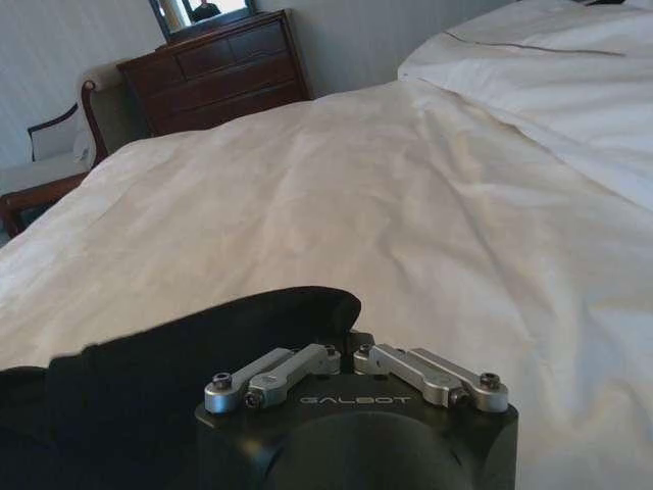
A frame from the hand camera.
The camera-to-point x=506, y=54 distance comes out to 0.720m.
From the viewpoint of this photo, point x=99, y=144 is 2.597m away.
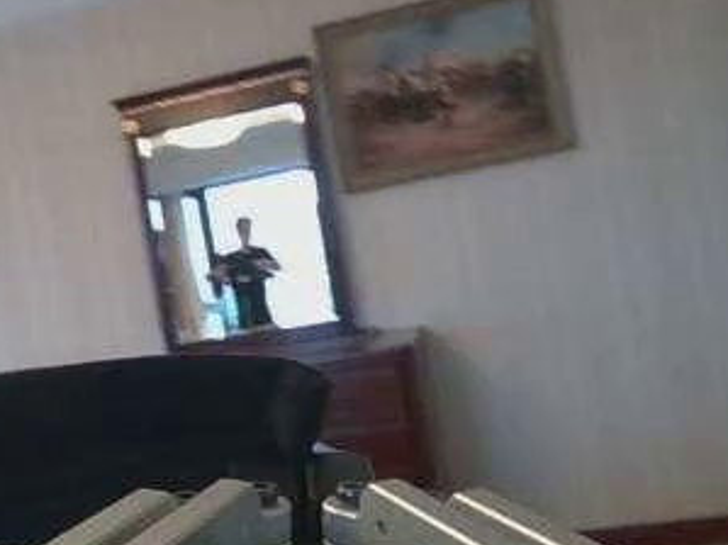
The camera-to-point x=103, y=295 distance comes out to 3.507m.
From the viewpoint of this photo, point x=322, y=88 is 3.366m away.
